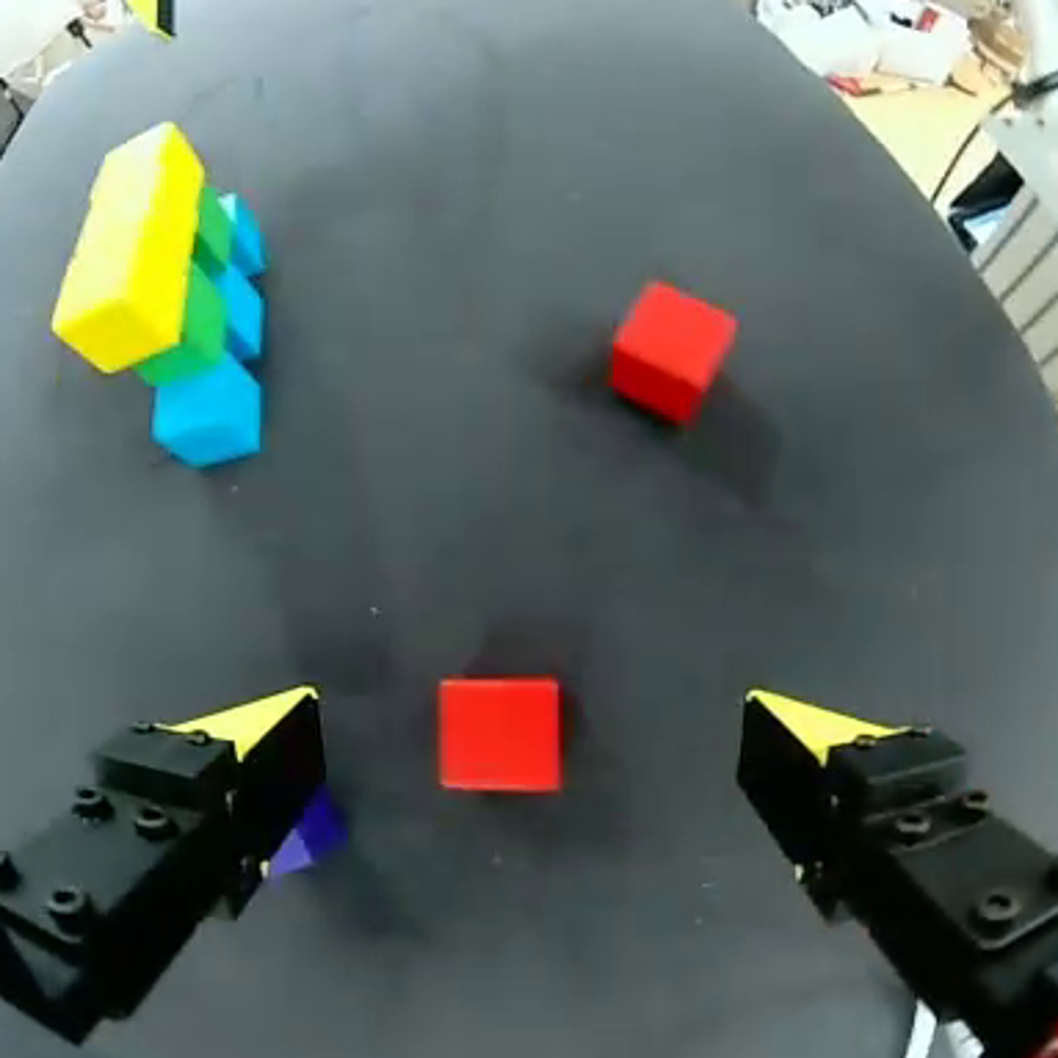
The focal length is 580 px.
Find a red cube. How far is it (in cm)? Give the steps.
Pixel: (672, 343)
Opposite edges: (622, 329), (713, 374)
Size in pixels = √((713 - 622)² + (374 - 329)²) = 102 px
Actual size ≈ 3.2 cm
Depth = focal length · actual size / size in pixels = 580 · 3.2 / 102 = 18.2 cm
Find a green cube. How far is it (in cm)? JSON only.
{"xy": [200, 349], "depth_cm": 17.0}
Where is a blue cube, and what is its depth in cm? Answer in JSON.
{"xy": [205, 412], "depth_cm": 18.0}
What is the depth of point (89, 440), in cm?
21.6
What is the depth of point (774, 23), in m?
1.241
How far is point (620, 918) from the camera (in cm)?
14.6
